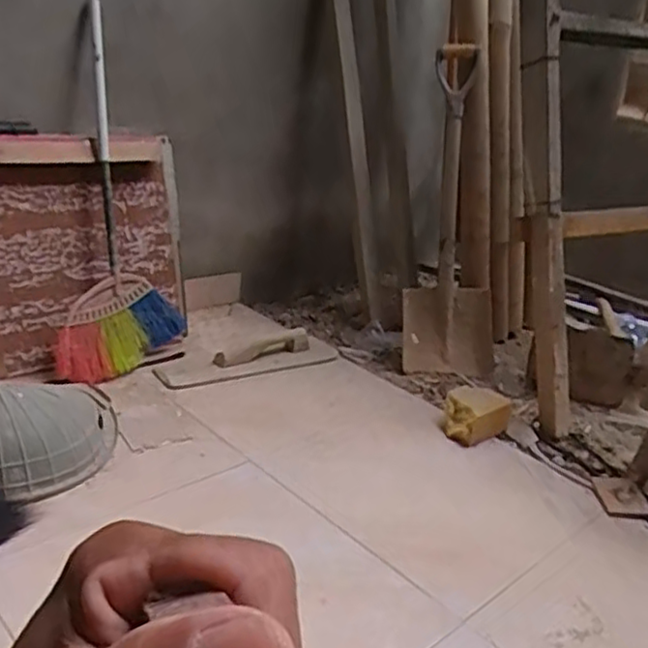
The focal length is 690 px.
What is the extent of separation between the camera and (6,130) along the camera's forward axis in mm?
1445

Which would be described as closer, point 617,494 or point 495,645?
point 495,645

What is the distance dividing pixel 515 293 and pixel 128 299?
109.1cm

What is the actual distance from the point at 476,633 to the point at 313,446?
51.9 cm

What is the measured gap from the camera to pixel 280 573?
0.567 feet

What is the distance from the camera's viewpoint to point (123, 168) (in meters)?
1.60

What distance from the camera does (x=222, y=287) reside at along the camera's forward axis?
2.01m

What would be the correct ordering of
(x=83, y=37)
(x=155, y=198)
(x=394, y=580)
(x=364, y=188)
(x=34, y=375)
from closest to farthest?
(x=394, y=580), (x=34, y=375), (x=155, y=198), (x=83, y=37), (x=364, y=188)

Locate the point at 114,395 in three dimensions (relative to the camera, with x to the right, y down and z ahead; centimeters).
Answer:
(-45.4, 15.4, 148.6)

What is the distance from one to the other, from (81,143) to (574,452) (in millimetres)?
1271

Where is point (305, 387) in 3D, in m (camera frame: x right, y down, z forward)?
(-0.044, 0.146, 1.581)

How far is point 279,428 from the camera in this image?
1.41 meters

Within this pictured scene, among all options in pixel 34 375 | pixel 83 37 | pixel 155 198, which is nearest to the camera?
pixel 34 375

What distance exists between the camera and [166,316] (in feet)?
5.22

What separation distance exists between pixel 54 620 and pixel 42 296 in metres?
1.41

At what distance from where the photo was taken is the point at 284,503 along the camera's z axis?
1.15 m

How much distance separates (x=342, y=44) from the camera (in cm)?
220.6

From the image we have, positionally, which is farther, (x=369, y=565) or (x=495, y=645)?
(x=369, y=565)

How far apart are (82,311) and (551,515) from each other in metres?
1.04

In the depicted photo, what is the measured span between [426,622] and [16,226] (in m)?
1.16

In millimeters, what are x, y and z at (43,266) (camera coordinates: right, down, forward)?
(-613, -126, 1495)

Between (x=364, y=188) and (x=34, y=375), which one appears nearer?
(x=34, y=375)

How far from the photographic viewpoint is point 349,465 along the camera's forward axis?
1318 mm
